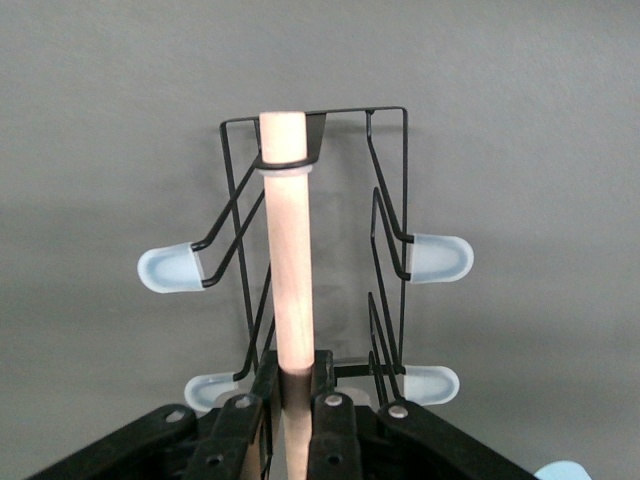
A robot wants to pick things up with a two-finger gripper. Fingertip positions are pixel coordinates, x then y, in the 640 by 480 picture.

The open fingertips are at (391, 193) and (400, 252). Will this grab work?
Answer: Yes

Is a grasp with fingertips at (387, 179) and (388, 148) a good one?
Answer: No

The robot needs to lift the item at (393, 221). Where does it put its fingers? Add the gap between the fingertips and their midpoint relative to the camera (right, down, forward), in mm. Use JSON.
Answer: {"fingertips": [[359, 168], [392, 164]], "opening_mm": 28, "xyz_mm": [44, -65, 323]}

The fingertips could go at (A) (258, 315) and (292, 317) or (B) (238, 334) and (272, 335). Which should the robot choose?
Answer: B

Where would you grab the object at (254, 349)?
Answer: [[238, 336], [269, 340]]

